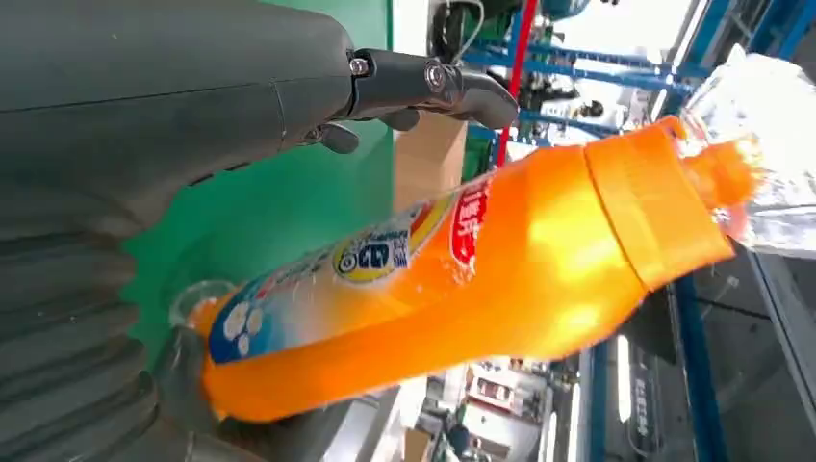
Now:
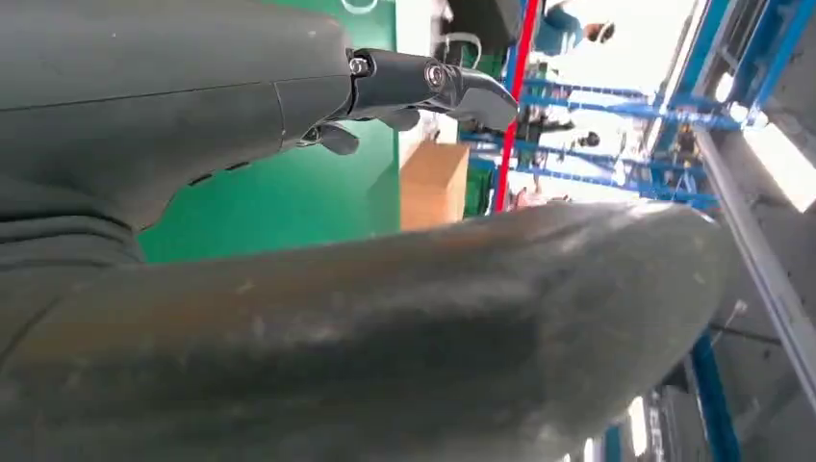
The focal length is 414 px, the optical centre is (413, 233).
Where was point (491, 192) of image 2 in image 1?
[490, 158]
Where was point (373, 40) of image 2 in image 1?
[367, 2]
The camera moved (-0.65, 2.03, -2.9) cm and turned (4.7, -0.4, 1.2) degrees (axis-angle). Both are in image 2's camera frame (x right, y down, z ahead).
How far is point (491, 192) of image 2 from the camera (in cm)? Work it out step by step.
Match in image 1: (490, 158)
Lens distortion: small
With the camera's turn undone = (490, 158) rotated by (-4.7, 0.4, -1.2) degrees = (491, 191)
Parallax in y = 191 - 192 = -1 px, too small to triangulate
Depth by eye ≈ 268.2 cm
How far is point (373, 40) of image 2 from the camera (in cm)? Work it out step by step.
Match in image 1: (367, 2)
Lens distortion: small
With the camera's turn undone = (367, 2) rotated by (-4.7, 0.4, -1.2) degrees = (367, 46)
Parallax in x = 367 - 373 = -6 px, too small to triangulate
Depth by eye ≈ 67.8 cm
